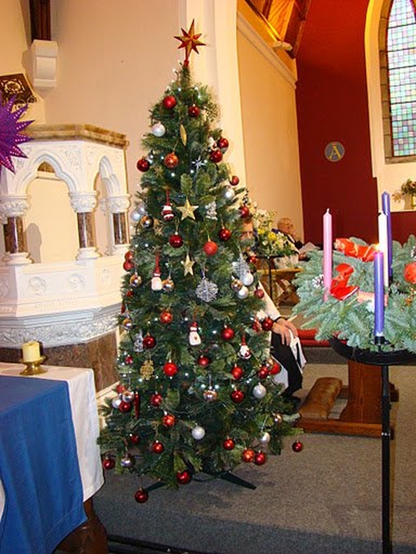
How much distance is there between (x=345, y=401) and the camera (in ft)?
12.9

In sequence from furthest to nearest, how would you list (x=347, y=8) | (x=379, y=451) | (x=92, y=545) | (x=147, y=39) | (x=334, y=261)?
(x=347, y=8) → (x=147, y=39) → (x=379, y=451) → (x=92, y=545) → (x=334, y=261)

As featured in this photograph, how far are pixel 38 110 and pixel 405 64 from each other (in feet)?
28.3

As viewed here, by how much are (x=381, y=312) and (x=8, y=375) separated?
1.49m

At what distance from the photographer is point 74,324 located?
9.66ft

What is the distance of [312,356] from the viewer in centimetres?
511

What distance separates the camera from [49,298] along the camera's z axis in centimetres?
288

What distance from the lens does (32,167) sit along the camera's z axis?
2.86 metres

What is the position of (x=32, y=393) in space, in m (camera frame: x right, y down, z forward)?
(-0.62, 0.41, 2.00)

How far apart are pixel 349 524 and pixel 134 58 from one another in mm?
3772

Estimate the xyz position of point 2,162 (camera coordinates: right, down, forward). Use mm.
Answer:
(-911, -508, 2510)

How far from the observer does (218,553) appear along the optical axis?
91.7 inches

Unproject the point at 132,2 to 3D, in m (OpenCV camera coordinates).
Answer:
(-0.60, -2.19, 4.49)

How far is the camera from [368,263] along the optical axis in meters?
1.83

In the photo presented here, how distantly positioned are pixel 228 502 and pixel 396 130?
10285mm

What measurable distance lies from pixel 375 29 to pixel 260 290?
10.2 metres

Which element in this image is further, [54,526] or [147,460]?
[147,460]

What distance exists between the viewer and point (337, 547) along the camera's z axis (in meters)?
2.14

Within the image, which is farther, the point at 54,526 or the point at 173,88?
the point at 173,88

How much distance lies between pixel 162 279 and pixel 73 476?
88 cm

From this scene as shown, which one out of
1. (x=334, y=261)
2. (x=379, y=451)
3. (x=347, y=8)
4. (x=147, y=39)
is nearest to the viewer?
(x=334, y=261)

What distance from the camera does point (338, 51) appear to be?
11.3 m

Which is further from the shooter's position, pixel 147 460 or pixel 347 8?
pixel 347 8
